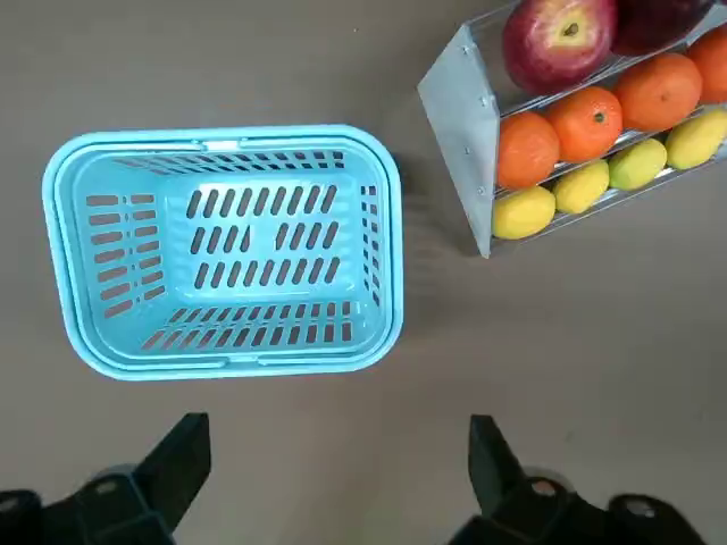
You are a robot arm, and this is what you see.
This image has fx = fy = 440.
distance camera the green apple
Its depth is about 21.3 inches.
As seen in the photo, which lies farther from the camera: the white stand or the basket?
The white stand is the farther one.
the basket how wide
Looks like 12.8 inches.
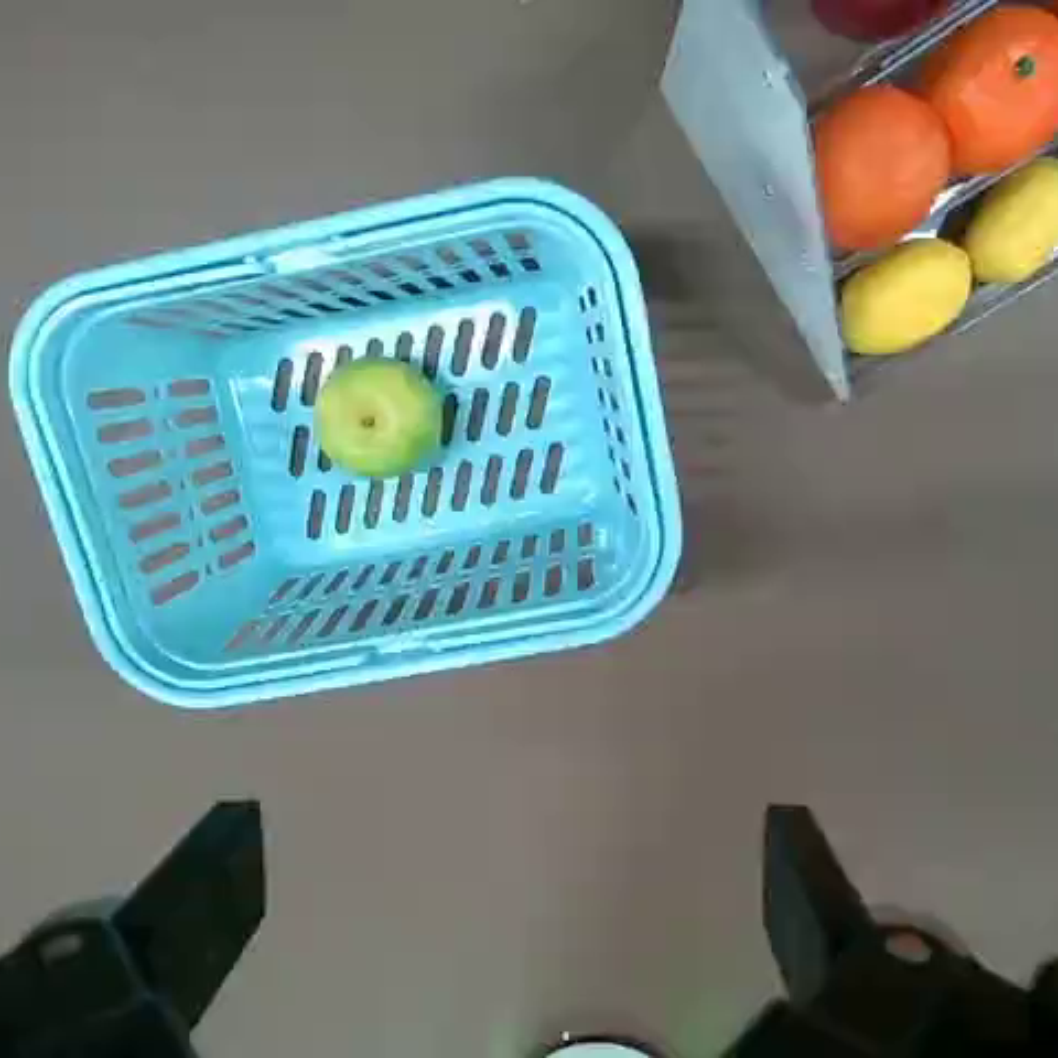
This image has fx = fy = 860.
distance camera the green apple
Its depth is about 21.4 inches.
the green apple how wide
Looks like 3.2 inches.
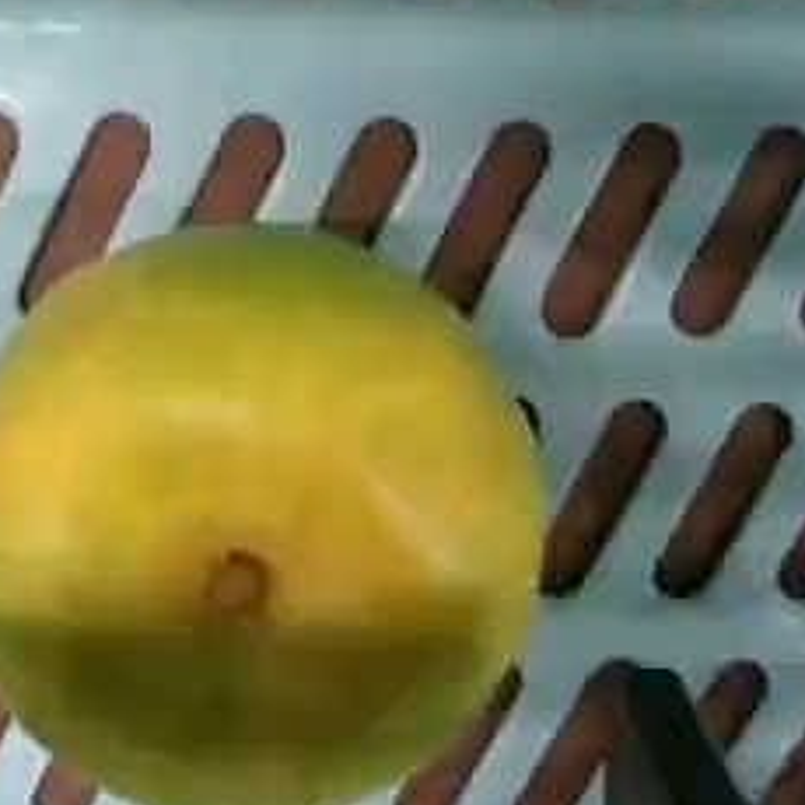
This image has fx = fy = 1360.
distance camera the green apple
Its depth is about 6.6 inches.
